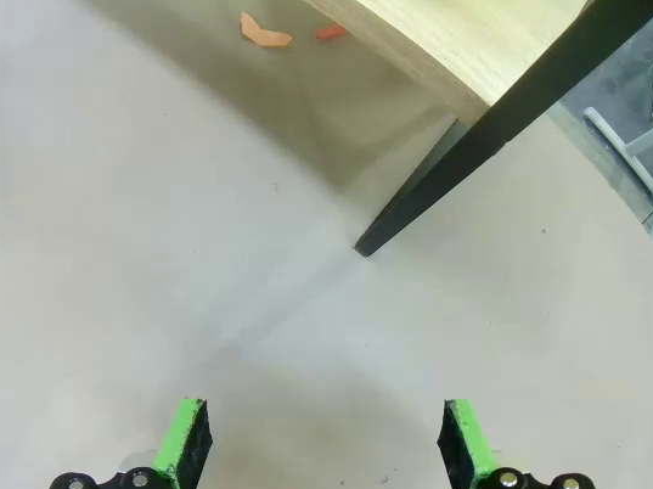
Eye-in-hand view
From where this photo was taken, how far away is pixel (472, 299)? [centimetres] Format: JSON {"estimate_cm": 25.5}
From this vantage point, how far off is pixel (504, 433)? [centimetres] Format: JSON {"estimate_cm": 23.7}
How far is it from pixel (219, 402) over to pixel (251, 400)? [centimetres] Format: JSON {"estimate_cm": 1.8}
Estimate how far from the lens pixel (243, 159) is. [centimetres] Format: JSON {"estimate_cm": 26.9}
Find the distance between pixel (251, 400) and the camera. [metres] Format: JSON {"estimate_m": 0.235}
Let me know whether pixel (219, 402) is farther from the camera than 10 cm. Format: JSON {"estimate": true}
